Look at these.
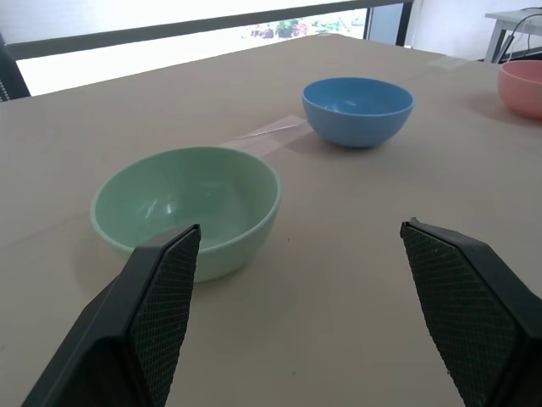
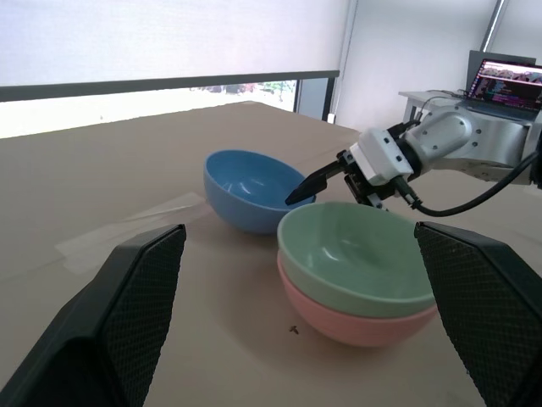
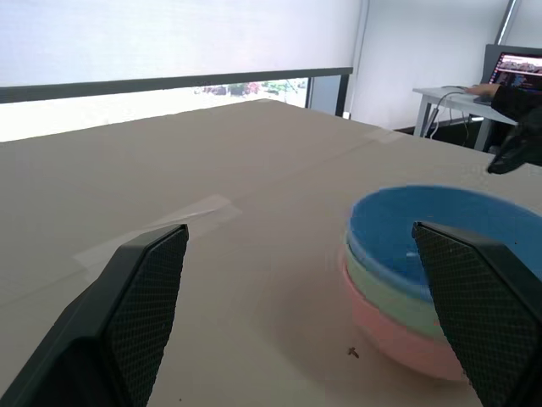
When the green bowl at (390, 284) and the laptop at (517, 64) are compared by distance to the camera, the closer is the green bowl.
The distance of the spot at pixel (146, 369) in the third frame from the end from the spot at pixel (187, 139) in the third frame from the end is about 40.0 cm.
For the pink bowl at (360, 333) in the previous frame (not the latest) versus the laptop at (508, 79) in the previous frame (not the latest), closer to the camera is the pink bowl.
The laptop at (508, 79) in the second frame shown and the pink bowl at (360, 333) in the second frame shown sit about 166.3 cm from each other.
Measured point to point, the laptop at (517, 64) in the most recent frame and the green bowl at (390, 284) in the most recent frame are 166.6 cm apart.
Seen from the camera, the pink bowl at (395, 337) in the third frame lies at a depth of 20.0 cm.
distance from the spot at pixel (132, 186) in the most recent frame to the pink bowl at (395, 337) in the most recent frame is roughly 36.9 cm
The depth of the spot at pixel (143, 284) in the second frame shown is 7.1 cm.
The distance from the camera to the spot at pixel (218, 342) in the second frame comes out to 25.4 cm.
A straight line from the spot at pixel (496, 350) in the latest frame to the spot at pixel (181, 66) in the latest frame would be 95.1 cm long.
